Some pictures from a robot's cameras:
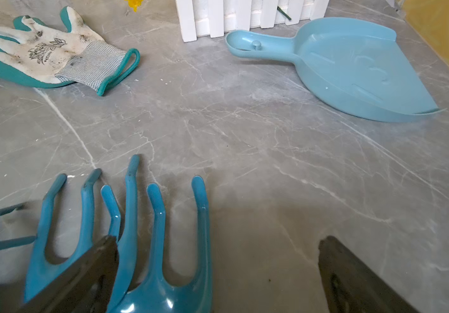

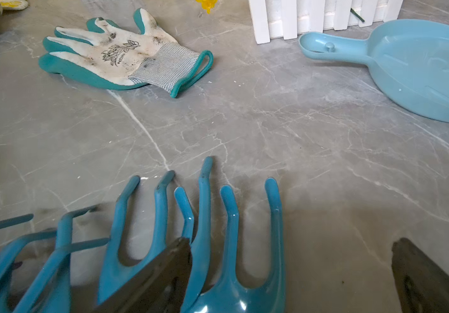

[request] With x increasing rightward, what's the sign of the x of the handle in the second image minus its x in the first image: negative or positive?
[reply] Positive
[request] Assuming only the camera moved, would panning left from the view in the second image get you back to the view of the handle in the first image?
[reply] No
